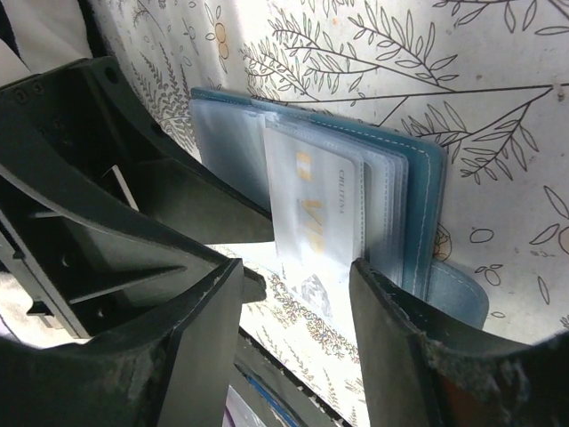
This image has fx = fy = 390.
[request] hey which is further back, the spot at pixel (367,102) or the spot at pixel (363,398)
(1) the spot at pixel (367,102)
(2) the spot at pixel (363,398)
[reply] 2
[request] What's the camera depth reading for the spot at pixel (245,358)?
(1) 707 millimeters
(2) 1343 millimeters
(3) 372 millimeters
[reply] 3
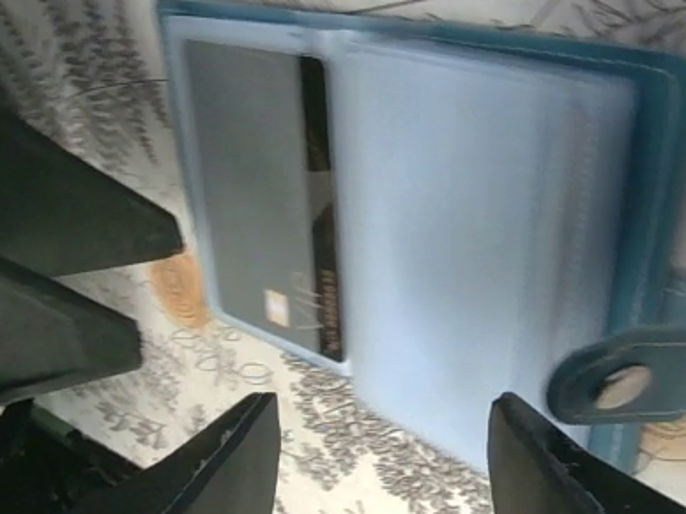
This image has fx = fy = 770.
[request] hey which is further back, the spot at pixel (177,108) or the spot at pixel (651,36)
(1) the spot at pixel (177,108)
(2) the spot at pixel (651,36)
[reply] 1
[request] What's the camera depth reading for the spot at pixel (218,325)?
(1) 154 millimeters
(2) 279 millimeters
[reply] 2
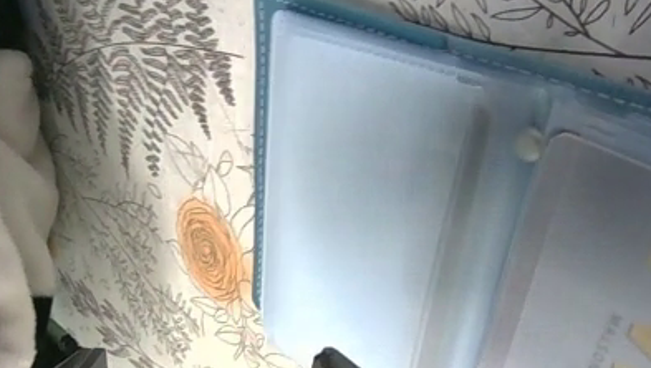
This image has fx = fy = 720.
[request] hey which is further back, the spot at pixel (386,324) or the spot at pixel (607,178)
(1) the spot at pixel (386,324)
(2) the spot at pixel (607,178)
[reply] 1
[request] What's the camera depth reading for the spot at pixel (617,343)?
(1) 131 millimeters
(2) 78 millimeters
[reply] 1
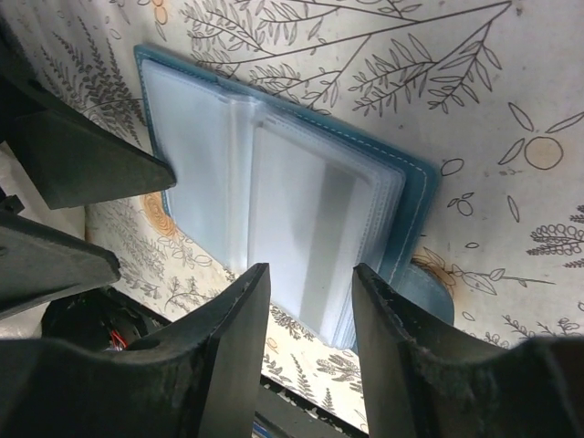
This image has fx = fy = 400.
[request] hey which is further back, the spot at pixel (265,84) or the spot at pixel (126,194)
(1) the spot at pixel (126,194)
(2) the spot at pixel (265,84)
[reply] 1
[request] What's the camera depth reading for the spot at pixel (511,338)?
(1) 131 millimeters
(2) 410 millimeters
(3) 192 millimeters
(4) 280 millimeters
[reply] 1
